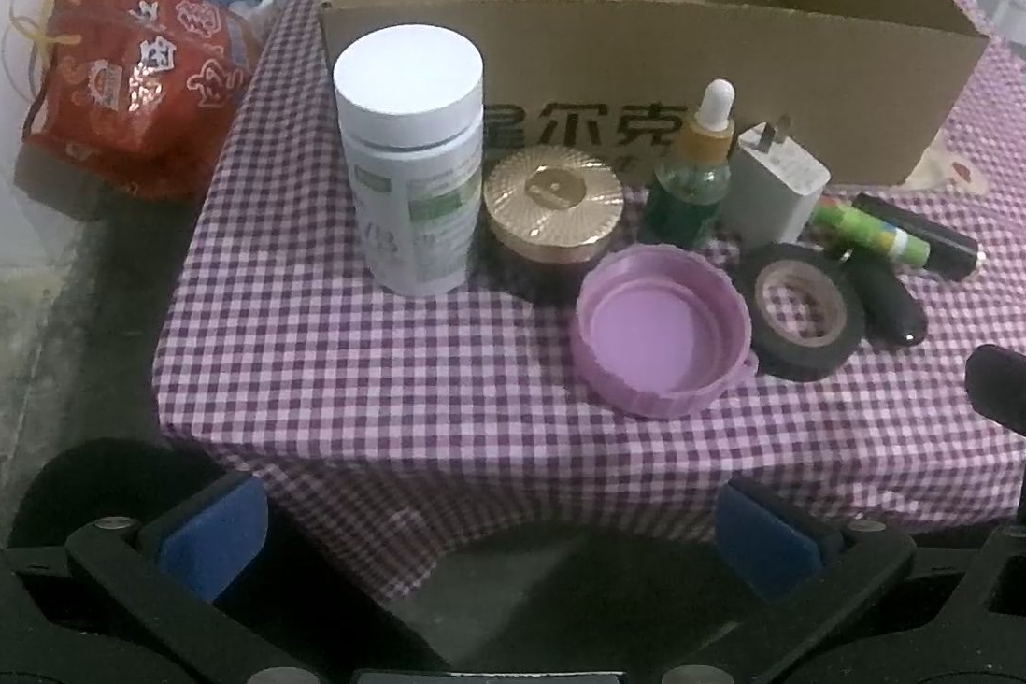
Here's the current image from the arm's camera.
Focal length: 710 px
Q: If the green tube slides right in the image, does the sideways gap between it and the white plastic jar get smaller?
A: No.
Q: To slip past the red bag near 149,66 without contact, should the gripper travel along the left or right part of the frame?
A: Right.
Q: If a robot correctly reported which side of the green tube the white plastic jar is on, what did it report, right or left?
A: Left.
